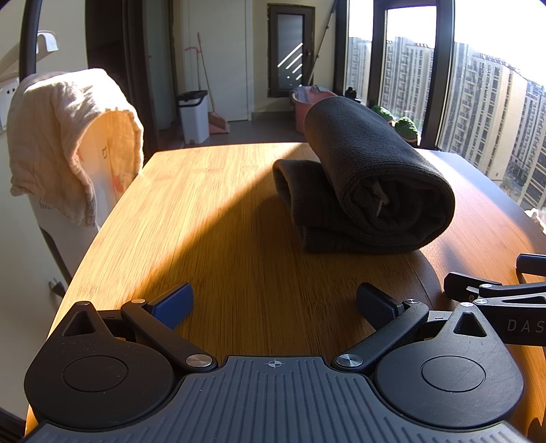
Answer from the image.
From the lens, the surface at (165, 188) is about 25cm away.
From the lens, the surface at (418, 117) is about 133cm away.
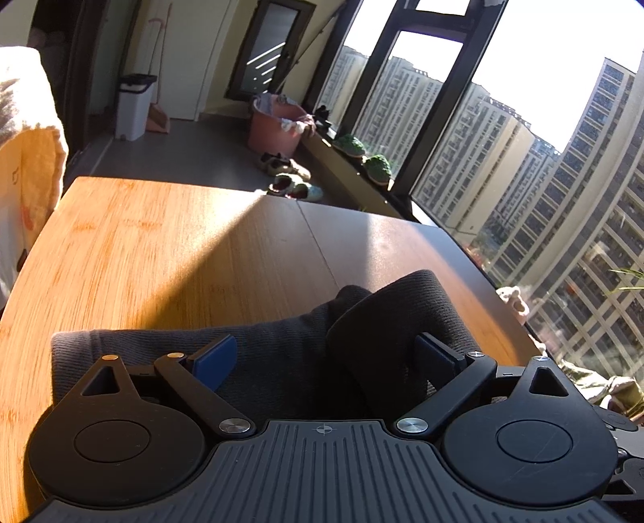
From the lens, the surface at (444, 285) is about 32cm away.
From the lens, the surface at (453, 147) is about 122cm away.
